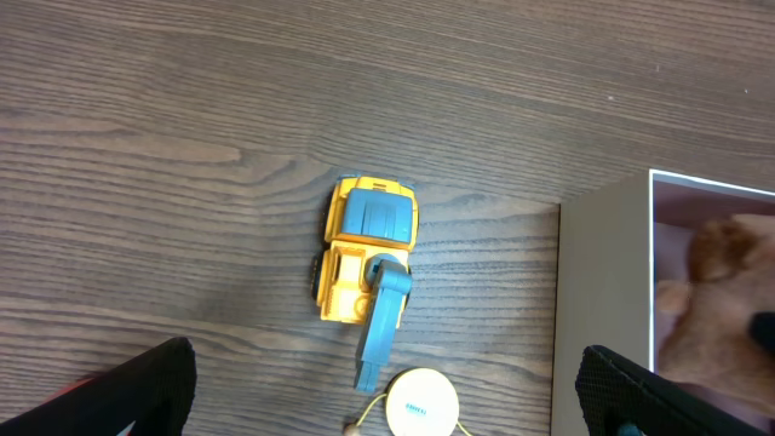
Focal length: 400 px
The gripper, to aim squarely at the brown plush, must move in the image down.
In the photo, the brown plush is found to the right of the gripper.
